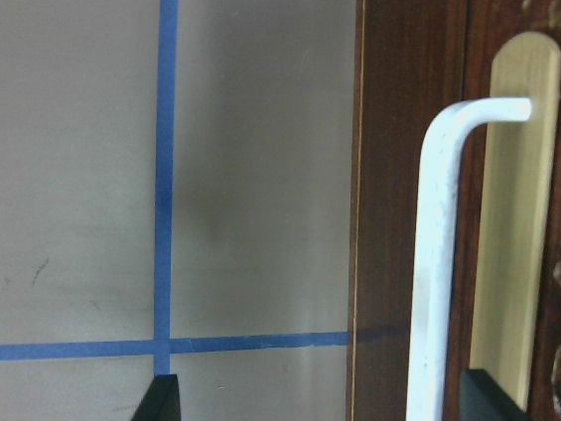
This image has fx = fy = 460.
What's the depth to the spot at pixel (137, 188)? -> Its depth is about 27.6 cm.
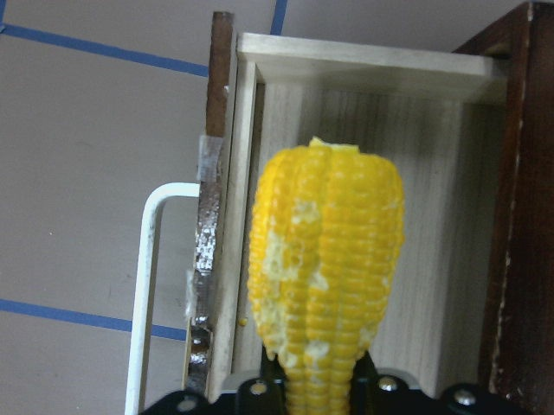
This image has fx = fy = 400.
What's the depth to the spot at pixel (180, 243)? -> Its depth is about 36.6 cm.
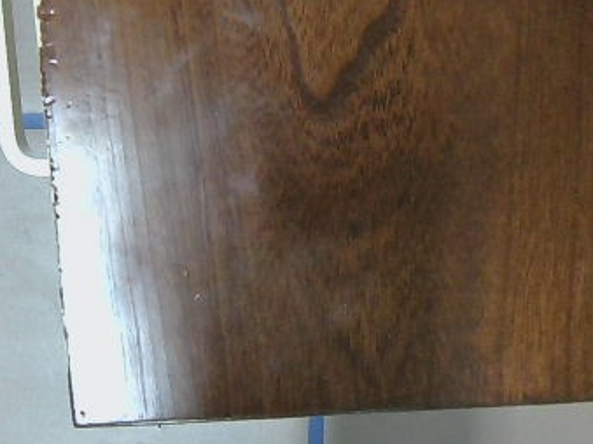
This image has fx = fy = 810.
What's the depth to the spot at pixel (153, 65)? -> Its depth is about 28.2 cm.
